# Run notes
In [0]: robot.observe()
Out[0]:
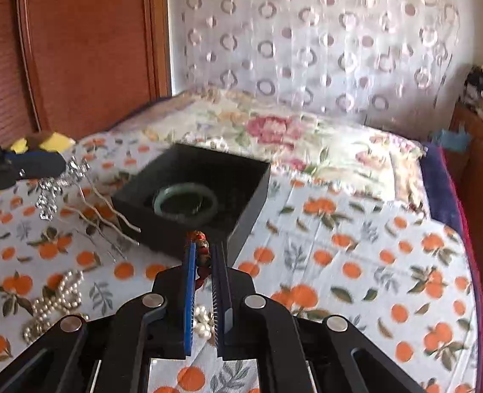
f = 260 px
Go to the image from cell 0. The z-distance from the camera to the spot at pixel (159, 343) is 2.5 in.
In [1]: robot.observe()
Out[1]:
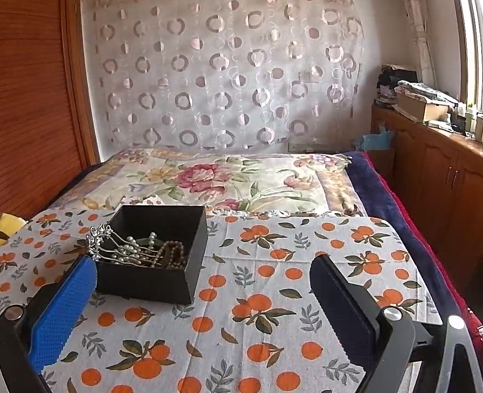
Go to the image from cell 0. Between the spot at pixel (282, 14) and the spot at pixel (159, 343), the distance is 83.6 in.
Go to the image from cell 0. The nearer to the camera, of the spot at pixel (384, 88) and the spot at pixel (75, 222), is the spot at pixel (75, 222).
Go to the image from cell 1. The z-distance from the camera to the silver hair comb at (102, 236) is 11.6 in.
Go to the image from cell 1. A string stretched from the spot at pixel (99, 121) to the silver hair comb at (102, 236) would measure 88.8 in.
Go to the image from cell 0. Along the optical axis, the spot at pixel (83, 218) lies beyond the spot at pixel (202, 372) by 4.6 in.
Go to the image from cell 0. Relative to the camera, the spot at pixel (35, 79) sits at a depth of 25.1 in.
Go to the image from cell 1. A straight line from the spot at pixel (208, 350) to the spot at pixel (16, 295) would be 10.8 in long.
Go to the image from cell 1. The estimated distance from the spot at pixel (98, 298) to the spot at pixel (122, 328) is 2.3 in.
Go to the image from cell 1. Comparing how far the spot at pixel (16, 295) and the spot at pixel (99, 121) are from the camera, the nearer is the spot at pixel (16, 295).
